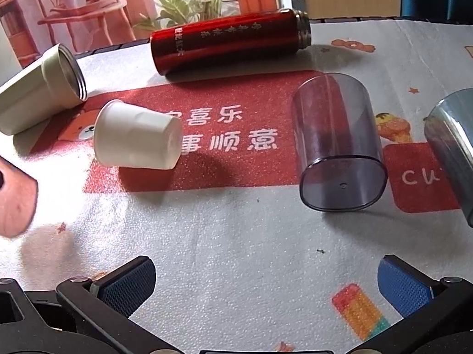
**If the purple tumbler were knocked straight sideways toward the closer of the photo's left and right edges, which edge would it head for, right or left?**
right

**If the purple tumbler were shoved to the left across the picture, would it head toward the edge or the middle?**
the middle

